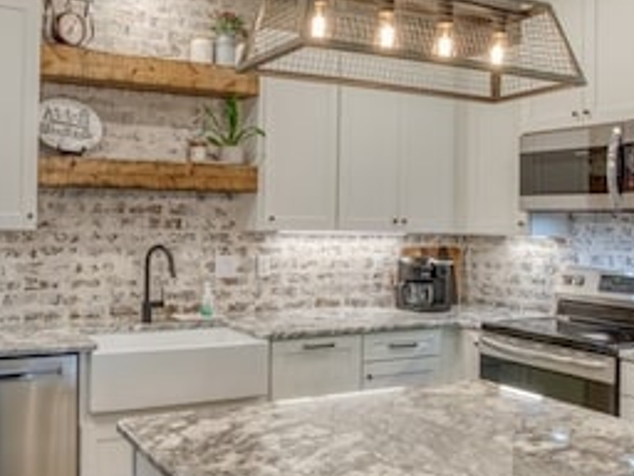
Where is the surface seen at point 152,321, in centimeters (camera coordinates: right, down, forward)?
(-89, 44, 381)

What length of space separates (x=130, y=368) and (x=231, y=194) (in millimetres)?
1300

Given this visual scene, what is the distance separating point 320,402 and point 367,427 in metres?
0.26

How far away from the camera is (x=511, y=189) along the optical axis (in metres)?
4.34

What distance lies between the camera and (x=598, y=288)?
412 cm

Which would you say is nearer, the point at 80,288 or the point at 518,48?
the point at 518,48

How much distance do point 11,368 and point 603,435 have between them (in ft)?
7.31

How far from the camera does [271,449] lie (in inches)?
68.7

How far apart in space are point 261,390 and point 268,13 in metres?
2.19

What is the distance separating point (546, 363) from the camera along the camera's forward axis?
3687 mm

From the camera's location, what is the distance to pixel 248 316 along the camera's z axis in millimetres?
4167

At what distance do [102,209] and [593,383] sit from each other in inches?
99.1

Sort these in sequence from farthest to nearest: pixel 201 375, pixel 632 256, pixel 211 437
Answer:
1. pixel 632 256
2. pixel 201 375
3. pixel 211 437

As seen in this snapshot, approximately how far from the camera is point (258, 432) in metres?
1.88

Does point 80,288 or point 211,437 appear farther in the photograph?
point 80,288

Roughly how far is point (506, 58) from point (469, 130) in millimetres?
2657

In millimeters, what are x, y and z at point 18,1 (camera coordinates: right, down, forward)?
(-1385, -1092, 3210)

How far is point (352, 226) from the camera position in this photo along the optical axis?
4.26 m

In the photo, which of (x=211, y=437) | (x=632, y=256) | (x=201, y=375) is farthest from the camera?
(x=632, y=256)

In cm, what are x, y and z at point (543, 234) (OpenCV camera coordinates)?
(125, -2, 428)

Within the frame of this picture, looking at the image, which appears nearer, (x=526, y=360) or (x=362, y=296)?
(x=526, y=360)

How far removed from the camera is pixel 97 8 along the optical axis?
3.69 metres

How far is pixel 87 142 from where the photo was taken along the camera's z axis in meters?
3.63
